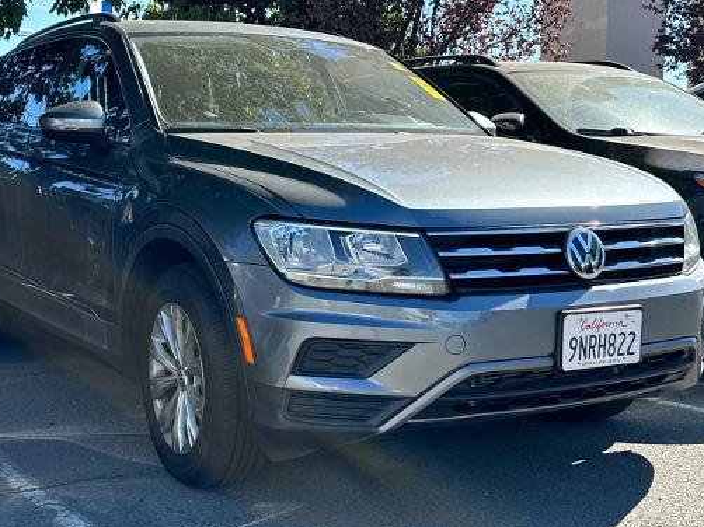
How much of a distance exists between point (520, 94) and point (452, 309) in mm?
3437

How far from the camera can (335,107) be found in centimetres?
477

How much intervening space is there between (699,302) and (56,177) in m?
2.81

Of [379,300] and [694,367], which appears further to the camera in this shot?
[694,367]

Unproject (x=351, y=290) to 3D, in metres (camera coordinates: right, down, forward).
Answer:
(0.00, 0.09, 3.36)

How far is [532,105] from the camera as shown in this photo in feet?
21.0

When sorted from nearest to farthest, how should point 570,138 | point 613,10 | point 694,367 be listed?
point 694,367, point 570,138, point 613,10

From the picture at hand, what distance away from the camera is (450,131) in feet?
15.9

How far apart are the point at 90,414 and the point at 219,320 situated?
1686mm

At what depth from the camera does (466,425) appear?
3.51 metres

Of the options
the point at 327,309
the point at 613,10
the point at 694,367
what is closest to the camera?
the point at 327,309

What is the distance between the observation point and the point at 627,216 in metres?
3.79

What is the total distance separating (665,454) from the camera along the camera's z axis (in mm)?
4455

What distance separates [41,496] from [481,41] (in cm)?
797

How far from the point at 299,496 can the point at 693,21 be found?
12.1 metres

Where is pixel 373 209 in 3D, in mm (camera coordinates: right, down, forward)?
(70, -174, 3421)

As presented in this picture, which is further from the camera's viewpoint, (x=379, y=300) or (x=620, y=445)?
(x=620, y=445)

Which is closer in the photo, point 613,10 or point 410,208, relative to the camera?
point 410,208

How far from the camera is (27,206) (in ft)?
16.7

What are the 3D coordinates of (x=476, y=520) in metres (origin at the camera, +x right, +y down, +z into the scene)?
(0.43, 0.89, 3.68)

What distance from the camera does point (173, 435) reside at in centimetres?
394

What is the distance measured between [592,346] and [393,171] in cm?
91

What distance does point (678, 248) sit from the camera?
157 inches
